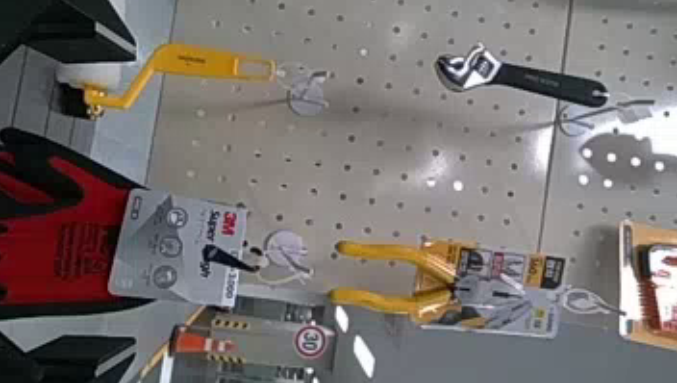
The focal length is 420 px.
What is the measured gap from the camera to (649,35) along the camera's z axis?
459 mm

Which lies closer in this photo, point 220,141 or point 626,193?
point 220,141

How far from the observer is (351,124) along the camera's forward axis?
41.0cm

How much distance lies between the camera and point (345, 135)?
409 millimetres

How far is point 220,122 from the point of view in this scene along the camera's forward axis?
1.287 feet

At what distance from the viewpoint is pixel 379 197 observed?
1.349 feet

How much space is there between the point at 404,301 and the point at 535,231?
19.3 cm

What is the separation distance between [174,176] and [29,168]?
122 mm

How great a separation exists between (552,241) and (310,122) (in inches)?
11.03

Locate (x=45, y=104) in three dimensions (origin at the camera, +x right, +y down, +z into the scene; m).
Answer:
(-0.472, -0.140, 0.661)

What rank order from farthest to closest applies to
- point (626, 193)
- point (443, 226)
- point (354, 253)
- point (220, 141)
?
point (626, 193)
point (443, 226)
point (220, 141)
point (354, 253)

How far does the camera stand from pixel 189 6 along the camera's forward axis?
1.289 ft

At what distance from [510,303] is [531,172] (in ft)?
0.519

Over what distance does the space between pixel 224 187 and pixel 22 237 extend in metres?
0.163

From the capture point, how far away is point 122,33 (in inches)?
5.00

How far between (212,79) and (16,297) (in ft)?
0.775

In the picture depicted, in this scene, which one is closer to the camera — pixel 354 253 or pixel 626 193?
pixel 354 253

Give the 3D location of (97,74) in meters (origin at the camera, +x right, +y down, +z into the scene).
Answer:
(-0.173, -0.085, 0.296)

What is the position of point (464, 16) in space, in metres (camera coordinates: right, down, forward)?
(0.129, -0.180, 0.431)

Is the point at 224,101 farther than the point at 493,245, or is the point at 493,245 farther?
the point at 493,245

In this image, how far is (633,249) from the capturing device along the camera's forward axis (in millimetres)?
426

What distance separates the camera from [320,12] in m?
0.410

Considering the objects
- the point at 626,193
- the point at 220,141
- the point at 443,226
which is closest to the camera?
the point at 220,141
